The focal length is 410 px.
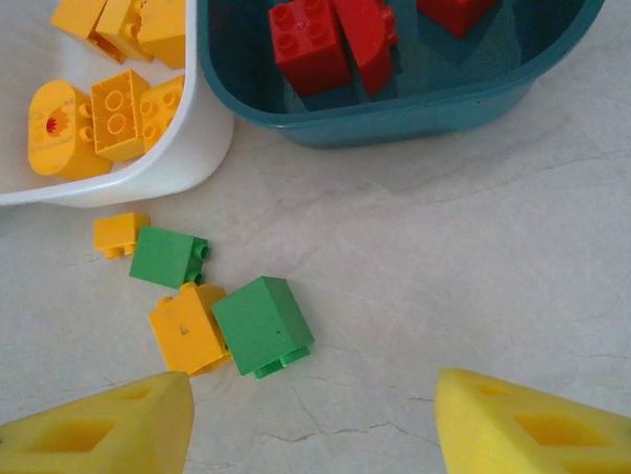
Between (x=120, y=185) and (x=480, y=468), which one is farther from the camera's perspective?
(x=120, y=185)

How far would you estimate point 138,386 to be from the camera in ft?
0.268

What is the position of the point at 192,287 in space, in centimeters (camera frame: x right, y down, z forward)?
(-6.3, 2.6, 21.0)

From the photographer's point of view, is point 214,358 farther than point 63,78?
No

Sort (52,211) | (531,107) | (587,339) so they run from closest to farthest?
(587,339)
(531,107)
(52,211)

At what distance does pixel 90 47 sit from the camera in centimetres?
27.2

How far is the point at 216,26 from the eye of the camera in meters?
0.195

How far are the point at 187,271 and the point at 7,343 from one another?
6.27 inches

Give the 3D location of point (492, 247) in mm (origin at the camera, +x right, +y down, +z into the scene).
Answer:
(86, 5, 202)

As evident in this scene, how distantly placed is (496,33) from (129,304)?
260 mm

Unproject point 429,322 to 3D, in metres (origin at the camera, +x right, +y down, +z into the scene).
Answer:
(0.056, 0.042, 0.205)

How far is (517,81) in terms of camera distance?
14.7cm

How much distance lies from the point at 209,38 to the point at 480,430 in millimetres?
188

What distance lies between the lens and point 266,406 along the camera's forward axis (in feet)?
0.727

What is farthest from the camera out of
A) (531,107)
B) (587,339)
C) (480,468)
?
(531,107)

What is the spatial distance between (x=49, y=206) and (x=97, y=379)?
0.415 ft

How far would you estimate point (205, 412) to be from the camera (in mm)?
231

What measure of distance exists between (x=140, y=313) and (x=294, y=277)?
0.103m

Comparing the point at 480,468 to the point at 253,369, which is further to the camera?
the point at 253,369

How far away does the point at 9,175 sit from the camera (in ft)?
0.806

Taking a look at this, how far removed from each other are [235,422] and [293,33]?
0.207 meters

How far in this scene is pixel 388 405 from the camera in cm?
20.5

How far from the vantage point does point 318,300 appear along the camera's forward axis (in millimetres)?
222
